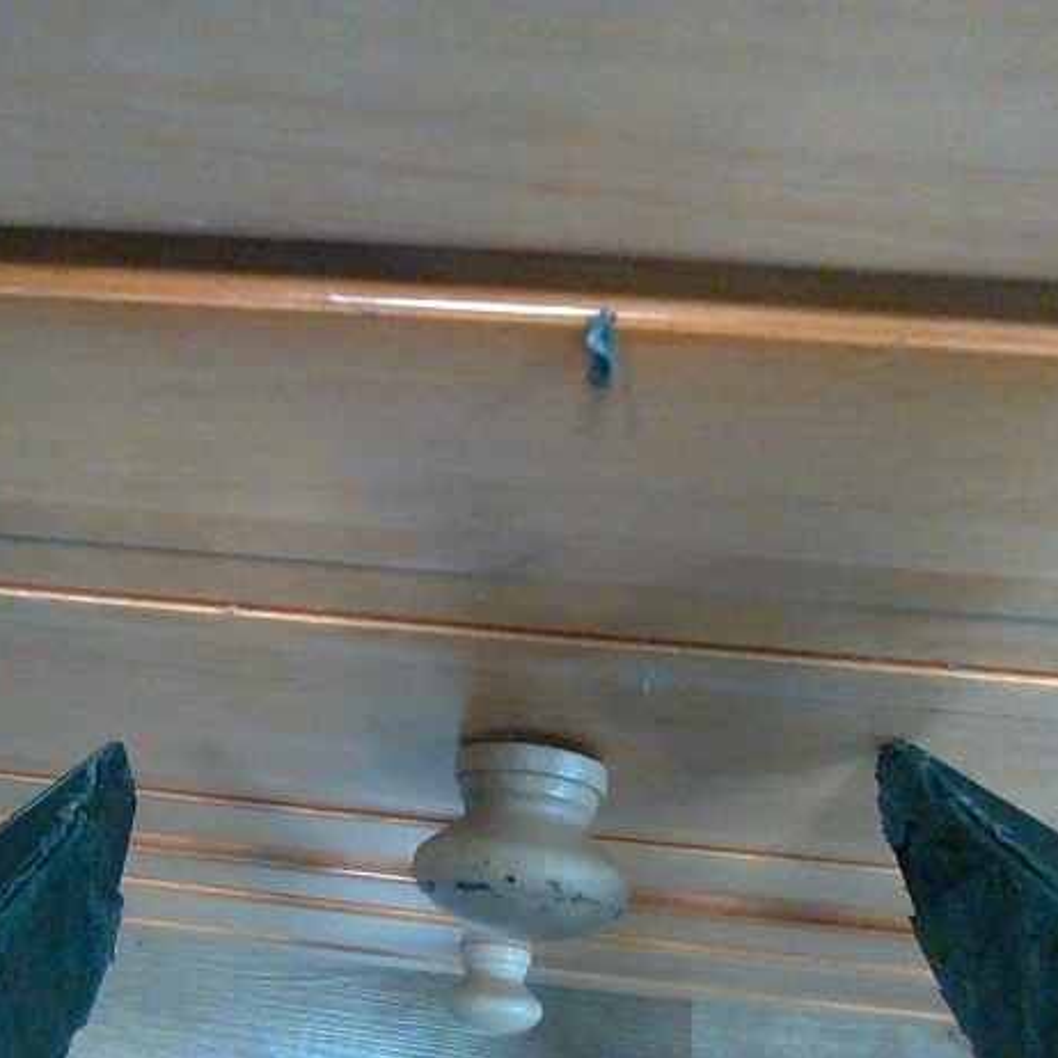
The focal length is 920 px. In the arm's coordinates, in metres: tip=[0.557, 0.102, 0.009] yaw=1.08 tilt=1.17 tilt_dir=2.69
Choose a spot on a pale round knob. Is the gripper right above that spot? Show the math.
Pale round knob: pixel (518, 853)
Spot straight below the gripper: (489, 765)
Gap right in the image ≈ 0.003 m
Gap up in the image ≈ -0.010 m
Image right, in the arm's axes = (cos(yaw), sin(yaw)) = (cos(1.08), sin(1.08)) = (0.471, 0.882)
Image up, in the arm's axes = (-sin(yaw), cos(yaw)) = (-0.882, 0.471)
Move = gap right × image right + gap up × image up = 0.003 × (0.471, 0.882) + (-0.010) × (-0.882, 0.471) = (0.010, -0.002) m
New position = tip + move = (0.557, 0.102) + (0.010, -0.002) = (0.567, 0.100) m
Distance to move = √(0.010² + (-0.002)²) = 0.010 m
Lined up (within 0.02 m)? 0.010 < 0.02, so yes
